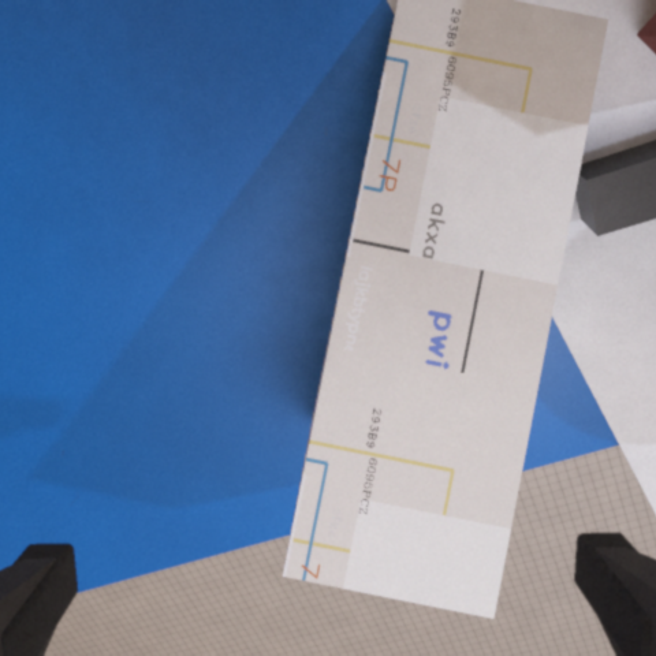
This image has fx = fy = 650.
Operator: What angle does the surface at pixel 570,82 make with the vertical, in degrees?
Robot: 63 degrees
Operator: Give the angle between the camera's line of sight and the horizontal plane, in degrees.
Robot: 65 degrees
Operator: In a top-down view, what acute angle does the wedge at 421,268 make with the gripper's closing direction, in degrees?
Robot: 79 degrees
